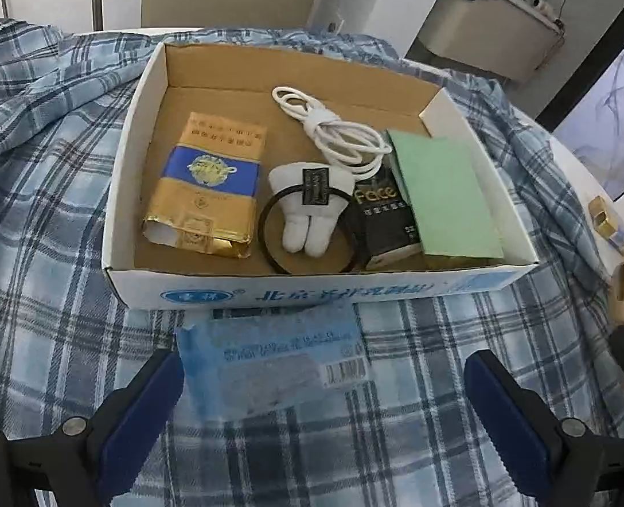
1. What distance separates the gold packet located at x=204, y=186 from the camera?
0.174 meters.
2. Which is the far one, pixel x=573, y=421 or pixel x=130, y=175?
Pixel x=130, y=175.
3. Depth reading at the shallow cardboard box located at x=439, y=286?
0.185 meters.
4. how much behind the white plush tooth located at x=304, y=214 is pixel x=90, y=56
0.039 meters.
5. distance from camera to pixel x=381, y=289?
0.170 meters.
